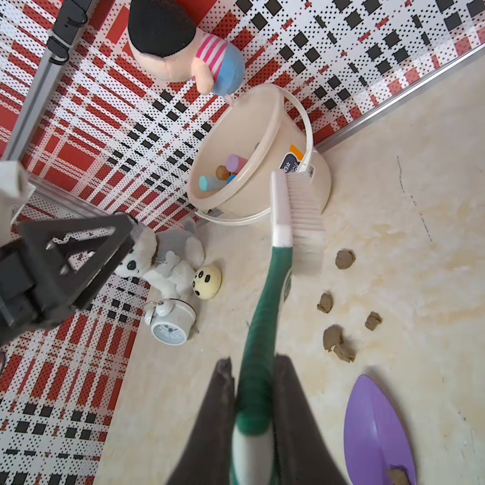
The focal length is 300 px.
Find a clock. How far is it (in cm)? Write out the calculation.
Location: (171, 317)
Edge pixels: (145, 322), (193, 322)
Size in pixels = 193 - 145 = 48 px
Real size ≈ 9.7 cm
Depth = focal length · real size / size in pixels = 300 · 9.7 / 48 = 60.6 cm
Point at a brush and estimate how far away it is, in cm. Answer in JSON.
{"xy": [297, 223], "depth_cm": 16.3}
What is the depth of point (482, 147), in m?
0.375
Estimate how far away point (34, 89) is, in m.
0.562
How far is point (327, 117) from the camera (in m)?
0.622
